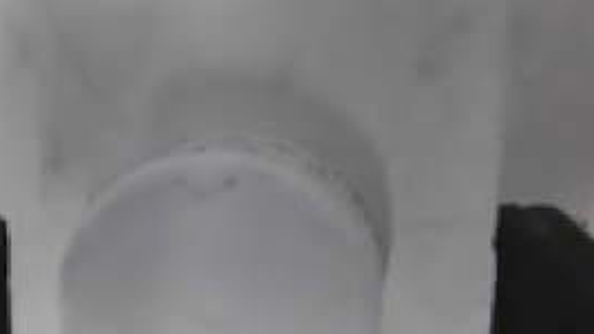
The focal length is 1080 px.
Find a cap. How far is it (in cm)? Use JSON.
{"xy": [224, 290], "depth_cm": 13.7}
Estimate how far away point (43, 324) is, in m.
0.142
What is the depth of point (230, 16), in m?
0.133
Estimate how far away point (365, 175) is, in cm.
13.5
